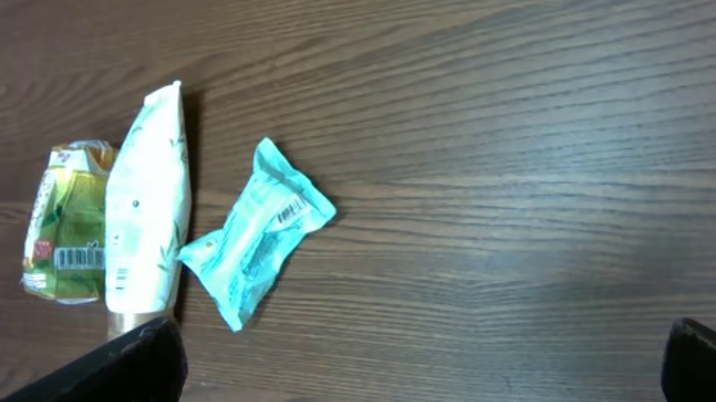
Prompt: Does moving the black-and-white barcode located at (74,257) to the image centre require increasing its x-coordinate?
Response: Yes.

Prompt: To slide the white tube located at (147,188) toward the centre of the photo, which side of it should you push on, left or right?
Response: Left.

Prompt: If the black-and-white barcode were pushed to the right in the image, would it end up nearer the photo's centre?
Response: Yes.

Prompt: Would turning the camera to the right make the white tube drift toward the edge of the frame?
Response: Yes.

